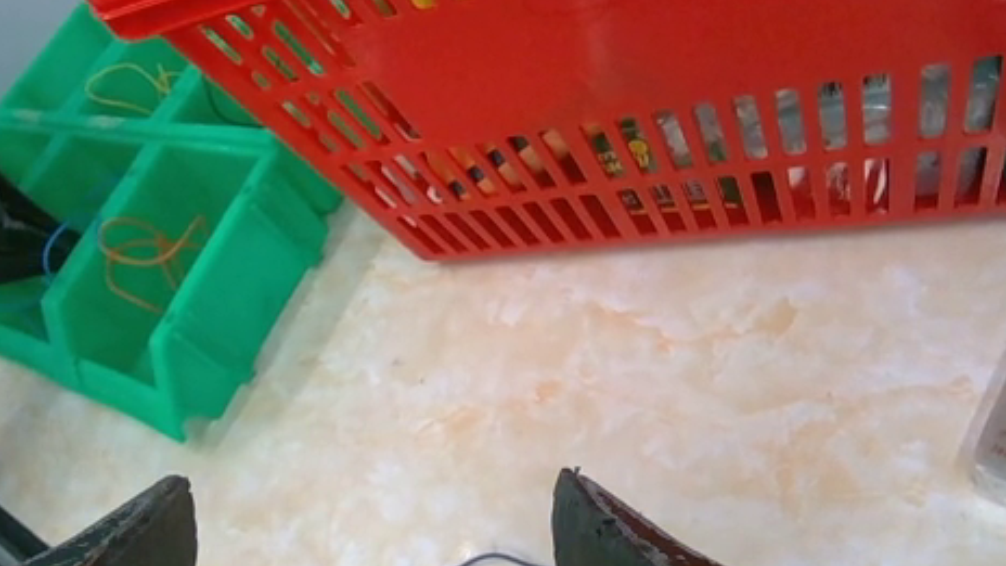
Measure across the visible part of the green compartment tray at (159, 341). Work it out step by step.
Real span ≈ 21.7 cm
Opposite edges: (44, 374), (205, 98)
Apparent span = √((205 − 44)² + (374 − 98)²) = 320 px
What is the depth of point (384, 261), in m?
0.528
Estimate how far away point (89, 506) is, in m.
0.553
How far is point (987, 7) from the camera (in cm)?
26.0
